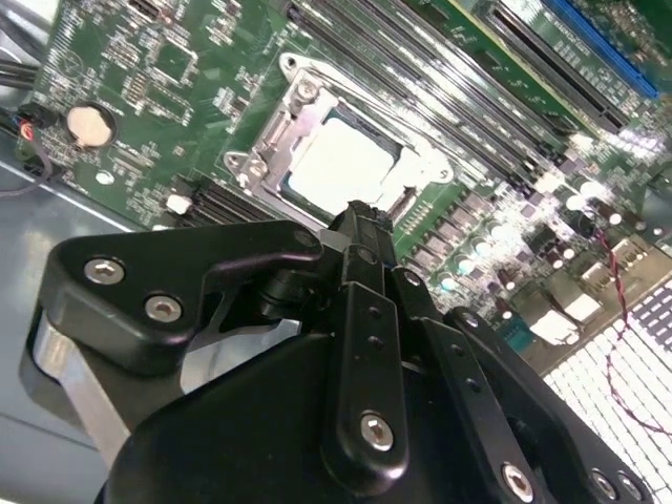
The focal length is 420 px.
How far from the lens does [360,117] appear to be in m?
0.200

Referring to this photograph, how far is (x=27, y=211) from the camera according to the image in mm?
207

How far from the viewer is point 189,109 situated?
0.202m

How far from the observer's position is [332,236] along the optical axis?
132 millimetres

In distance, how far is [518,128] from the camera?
0.668 ft

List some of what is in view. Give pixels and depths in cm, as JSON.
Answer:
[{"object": "board", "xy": [494, 210], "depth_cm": 22.9}, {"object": "cpu", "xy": [341, 162], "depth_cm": 20.7}]

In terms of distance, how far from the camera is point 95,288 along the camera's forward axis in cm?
6.6

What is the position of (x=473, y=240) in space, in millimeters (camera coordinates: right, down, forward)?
(79, -5, 236)

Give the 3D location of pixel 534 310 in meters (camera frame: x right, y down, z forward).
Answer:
(0.115, 0.035, 0.238)

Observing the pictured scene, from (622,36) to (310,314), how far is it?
0.167 m

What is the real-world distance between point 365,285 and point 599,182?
0.181 metres

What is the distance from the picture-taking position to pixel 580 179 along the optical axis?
0.217 m

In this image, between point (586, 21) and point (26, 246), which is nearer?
point (586, 21)

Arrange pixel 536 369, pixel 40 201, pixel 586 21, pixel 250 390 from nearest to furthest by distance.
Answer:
pixel 250 390, pixel 586 21, pixel 40 201, pixel 536 369

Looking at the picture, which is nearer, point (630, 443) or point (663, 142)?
point (630, 443)

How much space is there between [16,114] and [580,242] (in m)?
0.296

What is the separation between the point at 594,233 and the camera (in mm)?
215

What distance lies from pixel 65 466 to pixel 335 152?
0.940 feet
